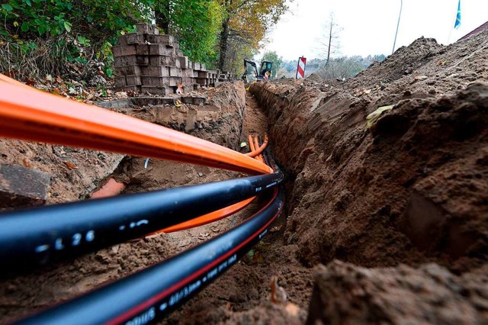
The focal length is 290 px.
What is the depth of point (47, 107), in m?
1.286
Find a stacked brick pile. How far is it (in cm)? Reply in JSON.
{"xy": [157, 65], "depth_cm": 381.0}
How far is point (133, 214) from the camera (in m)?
1.316
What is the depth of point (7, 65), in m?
3.555
